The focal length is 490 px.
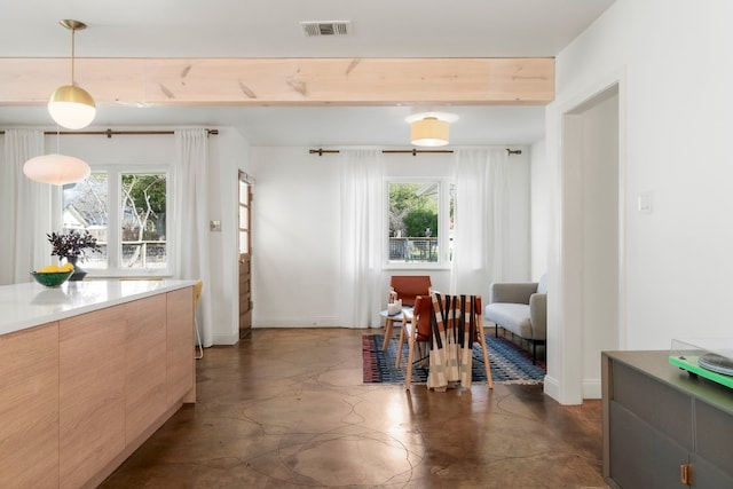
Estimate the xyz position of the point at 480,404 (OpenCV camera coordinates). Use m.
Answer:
(0.84, 1.18, 3.58)

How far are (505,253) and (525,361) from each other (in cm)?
218

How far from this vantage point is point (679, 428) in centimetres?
166

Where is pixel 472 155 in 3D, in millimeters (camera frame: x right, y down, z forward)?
(1491, -1257, 6828)

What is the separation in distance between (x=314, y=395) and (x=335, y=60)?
258cm

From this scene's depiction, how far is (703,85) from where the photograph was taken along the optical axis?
2061 mm

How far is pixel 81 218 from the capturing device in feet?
19.3

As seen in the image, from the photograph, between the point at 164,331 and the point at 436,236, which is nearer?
the point at 164,331

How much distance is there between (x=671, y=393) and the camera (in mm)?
1705

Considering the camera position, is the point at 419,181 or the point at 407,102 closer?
the point at 407,102

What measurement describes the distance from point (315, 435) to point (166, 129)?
167 inches

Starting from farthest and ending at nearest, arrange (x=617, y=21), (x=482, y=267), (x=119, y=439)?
(x=482, y=267) > (x=617, y=21) > (x=119, y=439)

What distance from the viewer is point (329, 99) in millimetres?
3674

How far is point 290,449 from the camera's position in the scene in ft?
9.14

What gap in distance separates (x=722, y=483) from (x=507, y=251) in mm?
5455

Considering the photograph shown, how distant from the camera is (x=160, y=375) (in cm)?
291

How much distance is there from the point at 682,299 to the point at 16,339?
2.67 m

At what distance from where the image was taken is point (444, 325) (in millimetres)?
3945

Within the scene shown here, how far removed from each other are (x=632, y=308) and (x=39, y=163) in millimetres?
3932

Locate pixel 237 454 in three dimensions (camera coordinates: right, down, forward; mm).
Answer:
(-723, 1177, 2725)

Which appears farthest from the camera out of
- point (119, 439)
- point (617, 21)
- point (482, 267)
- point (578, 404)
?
point (482, 267)

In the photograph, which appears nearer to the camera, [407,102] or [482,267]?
[407,102]

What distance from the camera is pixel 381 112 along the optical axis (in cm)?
503
